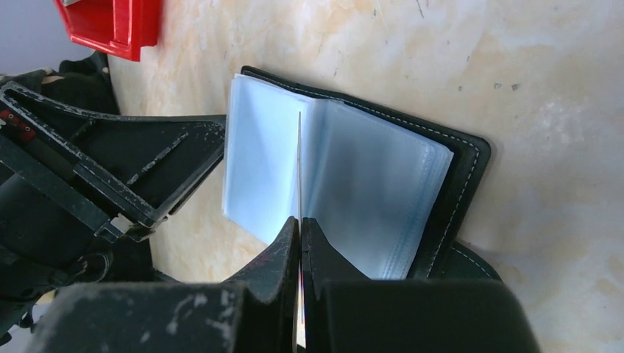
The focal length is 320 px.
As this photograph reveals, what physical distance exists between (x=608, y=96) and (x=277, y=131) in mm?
131

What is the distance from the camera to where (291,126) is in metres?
0.164

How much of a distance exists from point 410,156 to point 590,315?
7.6 centimetres

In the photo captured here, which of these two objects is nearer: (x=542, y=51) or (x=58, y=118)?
(x=542, y=51)

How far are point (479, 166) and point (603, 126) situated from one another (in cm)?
3.5

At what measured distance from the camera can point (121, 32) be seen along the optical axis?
322mm

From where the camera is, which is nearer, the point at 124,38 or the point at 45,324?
the point at 45,324

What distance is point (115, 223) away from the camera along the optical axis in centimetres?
16.2

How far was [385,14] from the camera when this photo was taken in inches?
5.42

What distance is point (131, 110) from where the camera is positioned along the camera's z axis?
1.612 ft

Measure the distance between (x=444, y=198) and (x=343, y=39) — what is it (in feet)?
0.300

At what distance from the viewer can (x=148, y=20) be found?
33.1 centimetres

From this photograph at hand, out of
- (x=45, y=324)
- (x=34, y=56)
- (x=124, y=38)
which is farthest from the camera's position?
(x=34, y=56)

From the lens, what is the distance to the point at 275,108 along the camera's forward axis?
0.169 meters

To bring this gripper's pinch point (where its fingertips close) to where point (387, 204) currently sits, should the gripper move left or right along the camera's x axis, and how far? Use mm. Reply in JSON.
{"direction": "right", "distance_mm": 36}

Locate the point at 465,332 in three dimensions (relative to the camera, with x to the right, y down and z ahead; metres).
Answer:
(0.015, 0.015, 0.030)

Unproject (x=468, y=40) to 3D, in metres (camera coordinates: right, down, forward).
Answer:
(0.057, -0.050, 0.114)

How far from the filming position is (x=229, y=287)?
33mm

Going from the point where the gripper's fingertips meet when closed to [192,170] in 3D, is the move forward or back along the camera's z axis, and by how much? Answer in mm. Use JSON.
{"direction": "forward", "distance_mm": 46}

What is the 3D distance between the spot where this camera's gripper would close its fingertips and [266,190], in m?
0.045

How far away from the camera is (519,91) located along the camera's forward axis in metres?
0.104

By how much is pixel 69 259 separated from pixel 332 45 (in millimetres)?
193

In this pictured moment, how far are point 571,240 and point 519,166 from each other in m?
0.027

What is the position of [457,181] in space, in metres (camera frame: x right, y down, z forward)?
(0.054, 0.001, 0.119)

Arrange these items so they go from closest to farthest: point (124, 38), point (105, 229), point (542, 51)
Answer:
1. point (542, 51)
2. point (105, 229)
3. point (124, 38)

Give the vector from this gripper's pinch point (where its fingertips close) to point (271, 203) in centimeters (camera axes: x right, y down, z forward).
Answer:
(-1.9, -0.6, 3.6)
